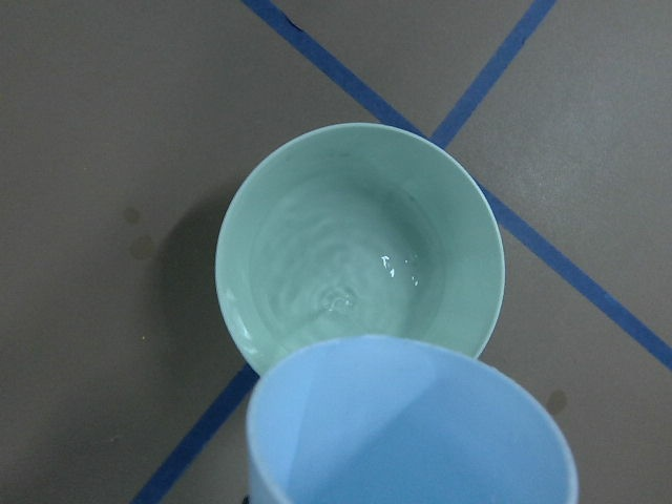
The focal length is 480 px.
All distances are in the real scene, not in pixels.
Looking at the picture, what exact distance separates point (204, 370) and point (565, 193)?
0.209 meters

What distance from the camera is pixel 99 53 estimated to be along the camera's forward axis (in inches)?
9.24

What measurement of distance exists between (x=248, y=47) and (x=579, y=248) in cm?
20.3

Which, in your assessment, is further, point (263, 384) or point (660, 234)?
point (660, 234)

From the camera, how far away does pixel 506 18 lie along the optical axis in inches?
10.41

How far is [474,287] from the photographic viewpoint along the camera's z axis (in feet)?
0.712

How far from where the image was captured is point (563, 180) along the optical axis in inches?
10.32

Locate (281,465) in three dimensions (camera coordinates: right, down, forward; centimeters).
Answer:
(-1.6, 6.4, 14.3)

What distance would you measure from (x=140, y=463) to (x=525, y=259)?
0.705 feet

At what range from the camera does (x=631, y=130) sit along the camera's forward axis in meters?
0.270

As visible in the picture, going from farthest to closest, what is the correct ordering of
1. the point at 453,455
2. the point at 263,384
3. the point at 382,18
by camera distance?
the point at 382,18, the point at 453,455, the point at 263,384

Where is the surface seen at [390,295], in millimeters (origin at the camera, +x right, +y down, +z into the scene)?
(27, 22, 239)

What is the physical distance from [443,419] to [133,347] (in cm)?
14.9

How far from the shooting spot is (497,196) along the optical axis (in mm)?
256

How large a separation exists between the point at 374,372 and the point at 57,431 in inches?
6.36

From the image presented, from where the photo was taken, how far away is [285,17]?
0.248 metres

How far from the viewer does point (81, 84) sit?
233 mm

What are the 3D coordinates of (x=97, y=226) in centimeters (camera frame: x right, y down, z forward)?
(-11.3, -1.1, 22.9)

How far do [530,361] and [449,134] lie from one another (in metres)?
0.126

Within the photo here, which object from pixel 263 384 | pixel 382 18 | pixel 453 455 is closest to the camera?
pixel 263 384

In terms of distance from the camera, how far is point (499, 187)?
0.843 feet

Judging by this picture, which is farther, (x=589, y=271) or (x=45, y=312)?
(x=589, y=271)

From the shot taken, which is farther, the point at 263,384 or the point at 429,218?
the point at 429,218
